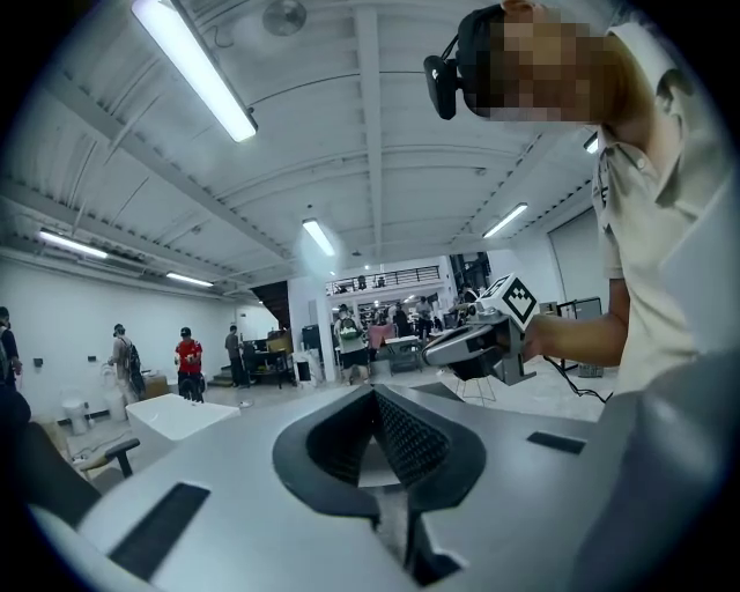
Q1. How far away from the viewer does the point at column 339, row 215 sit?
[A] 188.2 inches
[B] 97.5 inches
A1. B

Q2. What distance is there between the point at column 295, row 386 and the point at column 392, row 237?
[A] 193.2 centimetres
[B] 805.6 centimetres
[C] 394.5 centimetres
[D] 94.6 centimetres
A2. C

